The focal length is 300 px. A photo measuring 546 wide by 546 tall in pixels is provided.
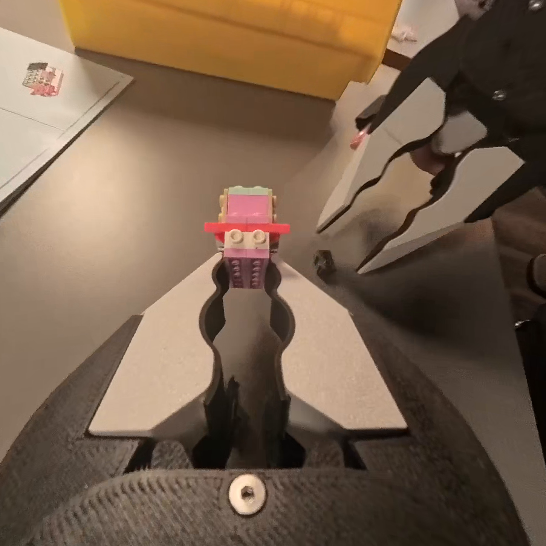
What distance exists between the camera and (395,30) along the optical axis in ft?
1.57

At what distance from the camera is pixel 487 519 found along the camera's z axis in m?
0.05

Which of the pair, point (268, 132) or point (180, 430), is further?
point (268, 132)

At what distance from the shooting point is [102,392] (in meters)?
0.07

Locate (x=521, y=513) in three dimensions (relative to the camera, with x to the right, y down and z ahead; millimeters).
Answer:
(131, 129, 167)

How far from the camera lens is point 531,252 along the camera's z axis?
1489 mm

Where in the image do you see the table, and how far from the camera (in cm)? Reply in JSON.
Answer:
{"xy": [124, 201], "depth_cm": 20.1}

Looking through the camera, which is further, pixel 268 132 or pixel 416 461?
pixel 268 132

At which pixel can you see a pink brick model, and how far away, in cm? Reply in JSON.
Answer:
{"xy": [247, 224], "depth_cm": 11.2}

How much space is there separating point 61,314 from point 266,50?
11.35 inches

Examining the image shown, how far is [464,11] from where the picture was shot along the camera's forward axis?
3229mm

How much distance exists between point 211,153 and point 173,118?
51 mm

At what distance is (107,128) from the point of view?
9.17 inches

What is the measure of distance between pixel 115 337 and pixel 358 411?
0.07 meters

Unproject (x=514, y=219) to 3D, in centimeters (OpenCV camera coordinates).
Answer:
(116.4, -25.2, 159.7)

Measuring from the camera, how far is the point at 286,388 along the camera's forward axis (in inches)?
2.82

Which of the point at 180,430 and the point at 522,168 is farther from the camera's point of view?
the point at 522,168

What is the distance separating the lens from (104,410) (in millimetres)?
63

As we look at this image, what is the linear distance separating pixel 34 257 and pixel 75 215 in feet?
0.12
